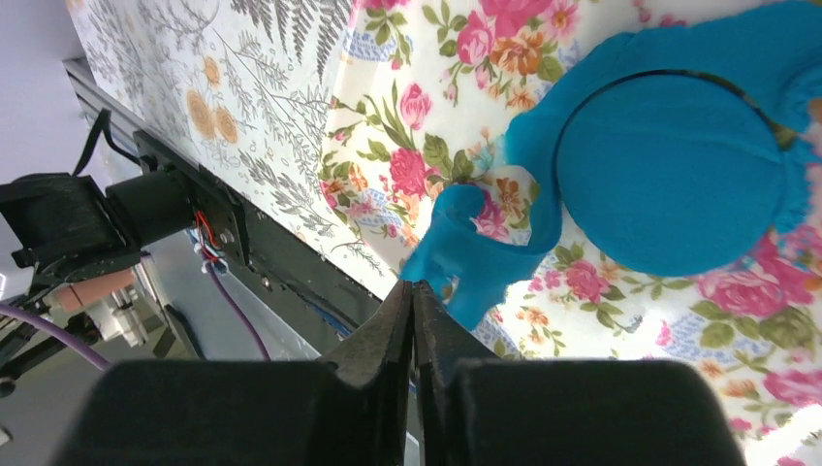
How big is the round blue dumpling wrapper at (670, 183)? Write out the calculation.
True span ≈ 6.3 cm
Opposite edges: (670, 75), (670, 275)
Span in pixels = 275 - 75 = 200 px
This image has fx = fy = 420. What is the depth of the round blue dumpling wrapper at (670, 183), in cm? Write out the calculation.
Distance from the camera = focal length * true span / span in pixels = 420 * 6.3 / 200 = 13.2 cm
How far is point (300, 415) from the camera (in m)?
0.031
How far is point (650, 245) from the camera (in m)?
0.138
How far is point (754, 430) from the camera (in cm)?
14.8
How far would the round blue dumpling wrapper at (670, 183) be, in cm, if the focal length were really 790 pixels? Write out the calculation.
Distance from the camera = focal length * true span / span in pixels = 790 * 6.3 / 200 = 24.9 cm
